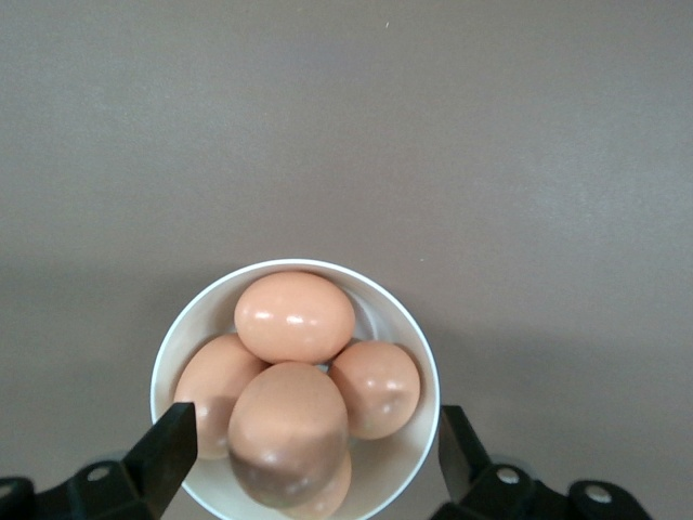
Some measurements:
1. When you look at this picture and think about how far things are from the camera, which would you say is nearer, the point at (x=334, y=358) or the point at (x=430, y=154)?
The nearer one is the point at (x=334, y=358).
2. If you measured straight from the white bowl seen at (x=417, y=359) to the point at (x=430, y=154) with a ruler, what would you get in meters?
Estimated: 0.103 m.
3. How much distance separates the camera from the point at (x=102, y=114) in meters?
Roughly 0.206 m.
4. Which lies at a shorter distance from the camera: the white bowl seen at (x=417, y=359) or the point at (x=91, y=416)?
The white bowl seen at (x=417, y=359).
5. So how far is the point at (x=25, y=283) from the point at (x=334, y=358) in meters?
It comes to 0.163 m.
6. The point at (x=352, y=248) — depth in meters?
It's about 0.214 m away.
